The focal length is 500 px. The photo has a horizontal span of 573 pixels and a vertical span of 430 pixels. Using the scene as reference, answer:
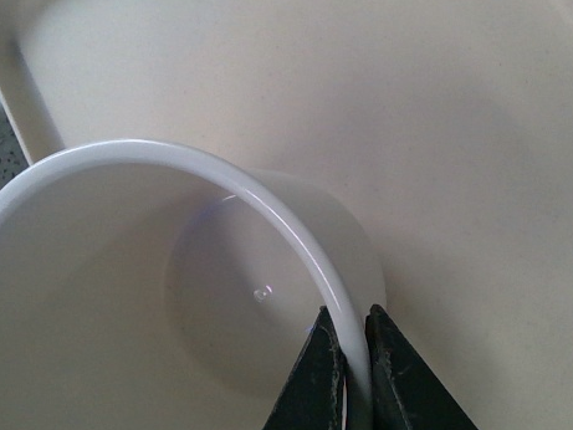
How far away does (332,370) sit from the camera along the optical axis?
0.256 feet

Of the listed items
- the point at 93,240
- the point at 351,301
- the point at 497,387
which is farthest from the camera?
the point at 497,387

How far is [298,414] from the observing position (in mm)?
70

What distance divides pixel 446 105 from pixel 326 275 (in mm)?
130

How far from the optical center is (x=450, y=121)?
18.7cm

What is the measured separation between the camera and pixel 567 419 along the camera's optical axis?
6.66 inches

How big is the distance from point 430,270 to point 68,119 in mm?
162

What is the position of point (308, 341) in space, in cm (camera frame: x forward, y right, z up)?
(8.8, 0.4, -2.2)

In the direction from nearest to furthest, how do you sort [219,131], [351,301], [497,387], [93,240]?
[351,301]
[93,240]
[497,387]
[219,131]

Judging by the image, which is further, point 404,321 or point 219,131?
point 219,131

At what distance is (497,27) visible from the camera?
0.19 m

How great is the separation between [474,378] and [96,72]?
0.20 meters

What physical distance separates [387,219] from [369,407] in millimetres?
114

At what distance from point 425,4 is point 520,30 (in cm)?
3.8

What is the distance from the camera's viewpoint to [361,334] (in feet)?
0.28

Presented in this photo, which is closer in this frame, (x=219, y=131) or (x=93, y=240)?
(x=93, y=240)

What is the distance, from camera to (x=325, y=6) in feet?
0.66

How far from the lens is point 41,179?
9.4cm

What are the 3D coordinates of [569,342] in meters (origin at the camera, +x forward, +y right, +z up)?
(0.172, 0.102, -0.046)

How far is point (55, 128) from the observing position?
0.22 meters

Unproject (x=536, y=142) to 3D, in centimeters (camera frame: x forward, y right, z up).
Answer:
(18.1, 9.4, 2.7)

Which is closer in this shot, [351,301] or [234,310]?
[351,301]
